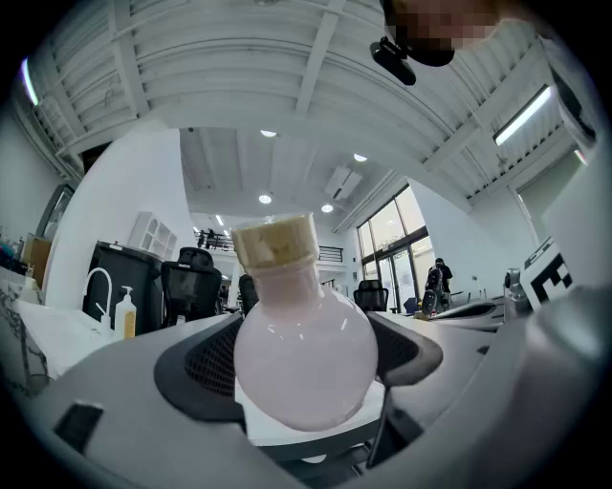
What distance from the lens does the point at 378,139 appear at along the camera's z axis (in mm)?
1361

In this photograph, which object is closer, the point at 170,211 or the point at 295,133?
the point at 295,133

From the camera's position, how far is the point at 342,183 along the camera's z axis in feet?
16.832

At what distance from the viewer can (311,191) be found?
592.4 cm

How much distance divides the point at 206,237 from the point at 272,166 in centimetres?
451.9

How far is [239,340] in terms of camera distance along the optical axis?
8.2 centimetres

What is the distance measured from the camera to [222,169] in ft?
16.164

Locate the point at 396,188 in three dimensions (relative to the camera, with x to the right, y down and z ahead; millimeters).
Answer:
(3275, -2016, 4461)

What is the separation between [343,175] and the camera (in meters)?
4.801

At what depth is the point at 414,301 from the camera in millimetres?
3007

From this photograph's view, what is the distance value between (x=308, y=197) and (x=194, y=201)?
5.227 m

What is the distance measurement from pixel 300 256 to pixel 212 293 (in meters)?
1.097

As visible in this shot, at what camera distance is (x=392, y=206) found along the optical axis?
4883 mm

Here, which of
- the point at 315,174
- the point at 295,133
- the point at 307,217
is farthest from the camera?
the point at 315,174

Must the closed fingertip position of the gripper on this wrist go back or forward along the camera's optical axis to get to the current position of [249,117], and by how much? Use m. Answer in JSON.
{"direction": "forward", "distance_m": 0.984}

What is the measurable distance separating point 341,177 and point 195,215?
6.642 metres

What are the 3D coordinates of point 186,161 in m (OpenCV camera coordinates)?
(-4.623, -3.286, 4.295)

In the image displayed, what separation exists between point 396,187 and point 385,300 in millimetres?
4367

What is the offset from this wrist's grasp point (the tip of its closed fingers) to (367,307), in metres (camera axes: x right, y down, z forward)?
(0.906, 0.847, 1.791)

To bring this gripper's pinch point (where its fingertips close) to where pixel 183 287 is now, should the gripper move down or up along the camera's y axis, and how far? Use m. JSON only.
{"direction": "down", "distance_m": 0.256}

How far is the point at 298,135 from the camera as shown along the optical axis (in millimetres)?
1272

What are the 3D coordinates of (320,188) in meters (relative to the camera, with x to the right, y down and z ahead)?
(0.681, -2.352, 5.761)

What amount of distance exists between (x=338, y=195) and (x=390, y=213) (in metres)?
2.164

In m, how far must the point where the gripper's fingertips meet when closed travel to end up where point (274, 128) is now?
1.661

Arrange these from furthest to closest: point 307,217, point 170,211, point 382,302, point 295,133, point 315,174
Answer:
point 315,174
point 170,211
point 382,302
point 295,133
point 307,217

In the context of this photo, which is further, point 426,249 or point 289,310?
point 426,249

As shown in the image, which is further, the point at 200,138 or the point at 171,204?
the point at 200,138
